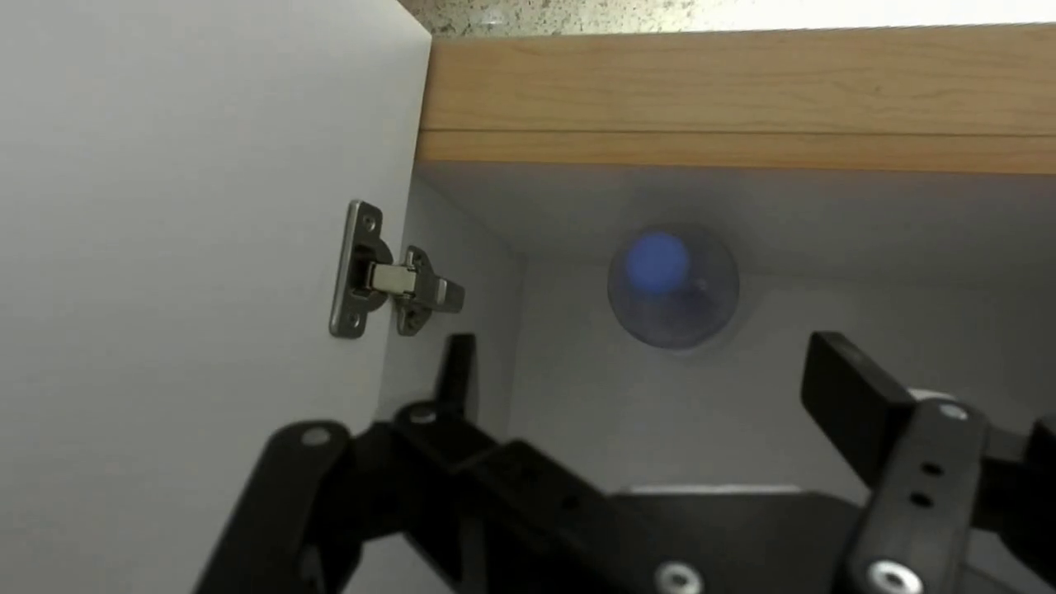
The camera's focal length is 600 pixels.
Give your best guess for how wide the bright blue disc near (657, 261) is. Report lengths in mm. 32 millimetres
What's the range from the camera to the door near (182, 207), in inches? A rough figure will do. 7 inches
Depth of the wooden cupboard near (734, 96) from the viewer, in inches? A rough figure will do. 11 inches
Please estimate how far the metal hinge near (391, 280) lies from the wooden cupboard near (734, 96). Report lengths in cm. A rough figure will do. 18 centimetres
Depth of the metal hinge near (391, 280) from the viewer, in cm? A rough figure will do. 29 centimetres
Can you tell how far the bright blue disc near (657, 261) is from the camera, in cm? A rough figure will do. 30 centimetres
